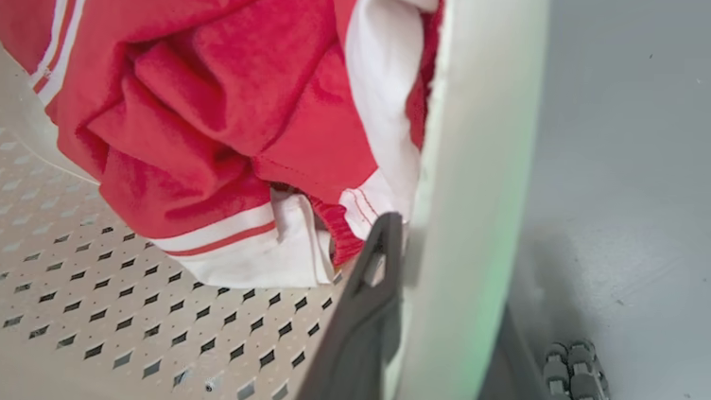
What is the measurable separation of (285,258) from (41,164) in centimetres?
16.8

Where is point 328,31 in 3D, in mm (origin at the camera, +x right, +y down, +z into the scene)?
(-10, -62, 172)

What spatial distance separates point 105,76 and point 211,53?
46mm

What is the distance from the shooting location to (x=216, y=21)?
181mm

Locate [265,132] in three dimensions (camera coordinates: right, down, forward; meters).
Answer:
(-0.034, -0.026, 0.183)

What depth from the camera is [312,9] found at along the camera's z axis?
17.3cm

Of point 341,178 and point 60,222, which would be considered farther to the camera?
point 60,222

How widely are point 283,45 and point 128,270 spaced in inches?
5.94

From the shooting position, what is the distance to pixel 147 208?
20.5 centimetres

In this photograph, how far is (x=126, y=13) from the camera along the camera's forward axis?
18.5 cm

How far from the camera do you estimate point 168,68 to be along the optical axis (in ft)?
0.603

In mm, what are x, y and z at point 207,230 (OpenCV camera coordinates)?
(-62, 13, 207)

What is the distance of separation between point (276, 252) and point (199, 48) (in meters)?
0.090

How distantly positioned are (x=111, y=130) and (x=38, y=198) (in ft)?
0.361

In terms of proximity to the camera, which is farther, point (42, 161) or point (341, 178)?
point (42, 161)

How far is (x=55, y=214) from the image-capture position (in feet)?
0.895

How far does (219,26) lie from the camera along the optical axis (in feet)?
0.591

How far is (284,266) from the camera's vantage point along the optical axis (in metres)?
0.221

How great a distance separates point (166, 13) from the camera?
7.10 inches

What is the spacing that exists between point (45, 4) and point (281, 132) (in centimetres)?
14.6
